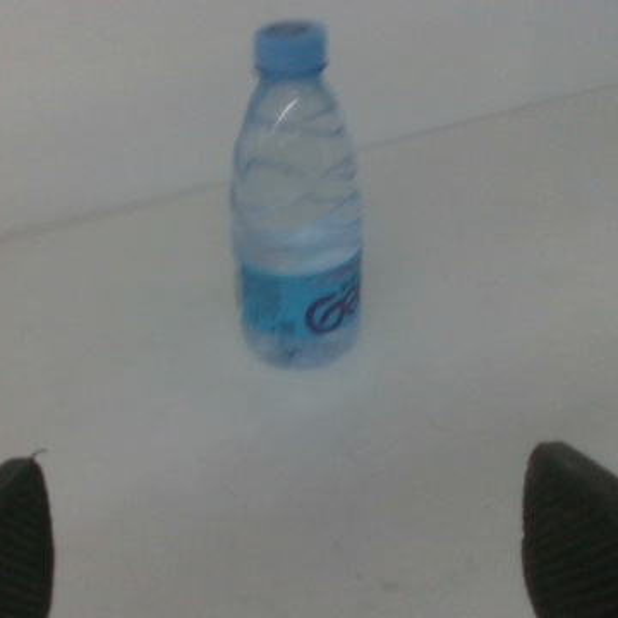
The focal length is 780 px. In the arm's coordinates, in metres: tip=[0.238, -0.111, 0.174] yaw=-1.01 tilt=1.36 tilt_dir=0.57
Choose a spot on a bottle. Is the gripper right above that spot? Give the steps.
Bottle: pixel (292, 187)
Going straight down, the gripper lands: below the image
Error right in the image: about 0.010 m
Error up in the image: about 0.237 m
Image right, in the arm's axes = (cos(yaw), sin(yaw)) = (cos(-1.01), sin(-1.01)) = (0.532, -0.847)
Image up, in the arm's axes = (-sin(yaw), cos(yaw)) = (0.847, 0.532)
Move = error right * image right + error up * image up = 0.010 * (0.532, -0.847) + 0.237 * (0.847, 0.532) = (0.206, 0.118) m
New position = tip + move = (0.238, -0.111) + (0.206, 0.118) = (0.444, 0.007) m
Length of the move = sqrt(0.206^2 + 0.118^2) = 0.237 m
Lined up (within 0.02 m)? 0.237 >= 0.02, so no
